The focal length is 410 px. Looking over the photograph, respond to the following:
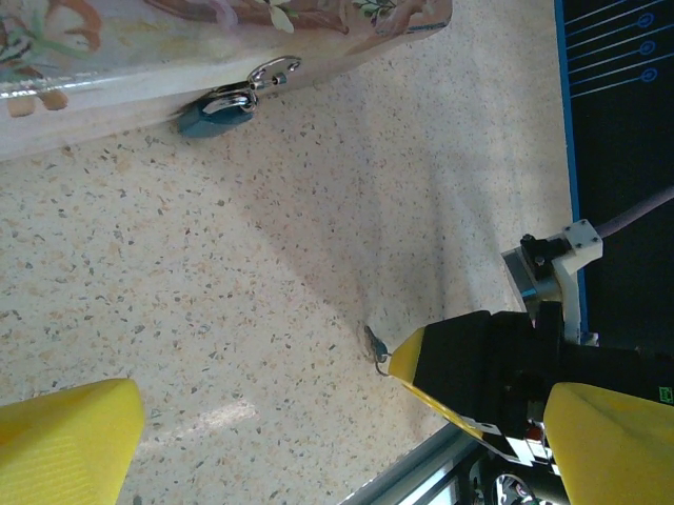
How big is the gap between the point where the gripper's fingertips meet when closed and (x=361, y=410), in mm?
191

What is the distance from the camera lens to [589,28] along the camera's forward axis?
60.2cm

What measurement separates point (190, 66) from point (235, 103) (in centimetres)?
4.9

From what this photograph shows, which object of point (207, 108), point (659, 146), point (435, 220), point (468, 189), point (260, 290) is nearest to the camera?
point (207, 108)

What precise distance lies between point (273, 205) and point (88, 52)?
5.49 inches

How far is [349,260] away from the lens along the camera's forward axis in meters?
0.267

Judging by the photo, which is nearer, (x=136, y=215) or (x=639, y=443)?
(x=639, y=443)

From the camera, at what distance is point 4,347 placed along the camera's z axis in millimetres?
145

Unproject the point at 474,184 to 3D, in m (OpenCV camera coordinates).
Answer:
(0.130, -0.064, 0.387)

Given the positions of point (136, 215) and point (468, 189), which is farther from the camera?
point (468, 189)

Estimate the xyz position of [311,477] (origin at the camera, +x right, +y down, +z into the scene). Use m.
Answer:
(-0.015, 0.132, 0.238)

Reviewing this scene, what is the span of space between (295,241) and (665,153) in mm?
582

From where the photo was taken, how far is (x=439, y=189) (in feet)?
1.132

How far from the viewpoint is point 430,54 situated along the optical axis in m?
0.345

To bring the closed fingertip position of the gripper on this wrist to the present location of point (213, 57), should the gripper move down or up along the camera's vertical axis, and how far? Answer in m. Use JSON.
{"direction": "up", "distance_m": 0.088}

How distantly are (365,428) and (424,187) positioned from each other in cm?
18.6

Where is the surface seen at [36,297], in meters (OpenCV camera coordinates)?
(-0.113, 0.017, 0.152)

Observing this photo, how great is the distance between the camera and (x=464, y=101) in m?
0.381

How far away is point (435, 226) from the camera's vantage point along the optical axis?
1.107 feet

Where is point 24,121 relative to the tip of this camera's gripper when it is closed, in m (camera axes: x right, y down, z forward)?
(-0.076, -0.066, 0.004)

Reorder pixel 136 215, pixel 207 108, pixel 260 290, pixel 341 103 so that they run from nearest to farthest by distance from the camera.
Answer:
pixel 207 108 → pixel 136 215 → pixel 260 290 → pixel 341 103

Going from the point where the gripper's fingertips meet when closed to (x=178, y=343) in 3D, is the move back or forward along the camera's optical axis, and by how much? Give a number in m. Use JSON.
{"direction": "forward", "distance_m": 0.096}

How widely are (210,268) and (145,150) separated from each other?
6.1cm

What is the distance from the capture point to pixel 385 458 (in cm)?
28.4

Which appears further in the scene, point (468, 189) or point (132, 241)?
point (468, 189)

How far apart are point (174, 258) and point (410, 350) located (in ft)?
0.452

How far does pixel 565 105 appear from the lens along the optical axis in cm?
61.2
